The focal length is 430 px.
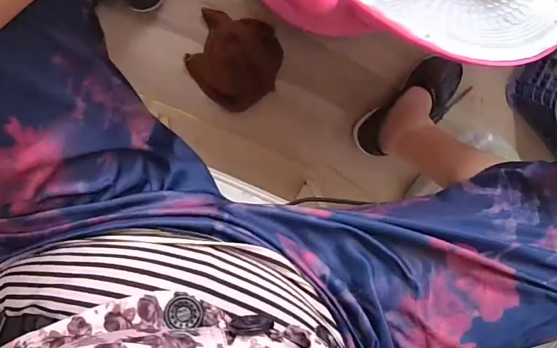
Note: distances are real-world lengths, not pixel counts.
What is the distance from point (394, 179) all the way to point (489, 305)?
42.5 centimetres

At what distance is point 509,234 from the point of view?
0.351 meters

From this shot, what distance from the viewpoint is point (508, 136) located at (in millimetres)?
763

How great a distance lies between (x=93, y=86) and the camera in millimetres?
285

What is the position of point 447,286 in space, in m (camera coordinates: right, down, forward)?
(0.157, 0.094, 0.355)

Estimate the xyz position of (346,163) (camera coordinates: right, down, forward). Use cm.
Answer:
(11.7, -1.9, 72.5)

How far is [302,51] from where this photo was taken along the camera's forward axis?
654 millimetres

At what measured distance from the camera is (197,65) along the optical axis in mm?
629

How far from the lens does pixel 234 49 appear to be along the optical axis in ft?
1.904

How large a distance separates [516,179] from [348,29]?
1.196 ft

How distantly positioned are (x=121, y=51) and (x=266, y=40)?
217 millimetres

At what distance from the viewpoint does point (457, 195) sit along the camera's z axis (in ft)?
1.456

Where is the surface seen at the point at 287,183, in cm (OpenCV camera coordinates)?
(1.5, 1.7, 73.2)

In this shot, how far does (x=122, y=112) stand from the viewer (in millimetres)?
316

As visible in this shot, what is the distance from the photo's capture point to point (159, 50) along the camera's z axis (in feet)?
2.030
